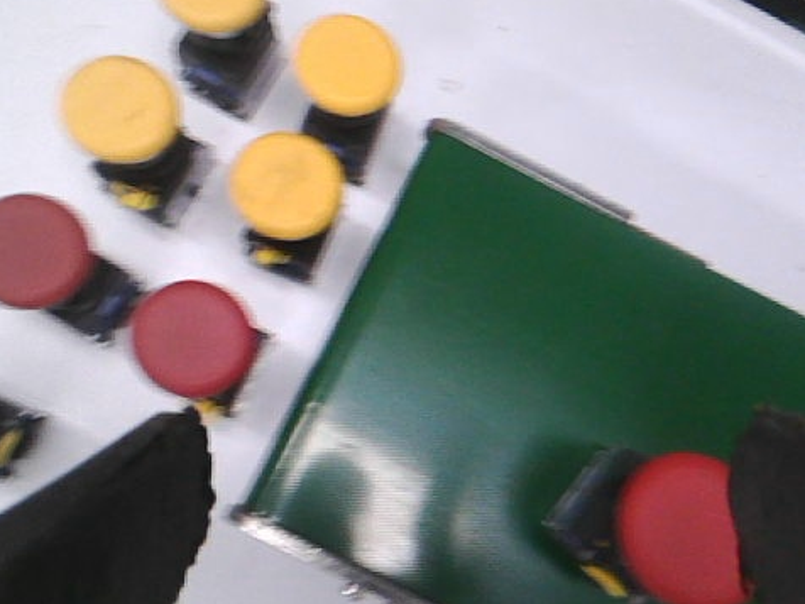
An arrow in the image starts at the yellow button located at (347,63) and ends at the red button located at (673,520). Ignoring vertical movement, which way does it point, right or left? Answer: right
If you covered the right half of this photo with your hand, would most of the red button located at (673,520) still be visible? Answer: no
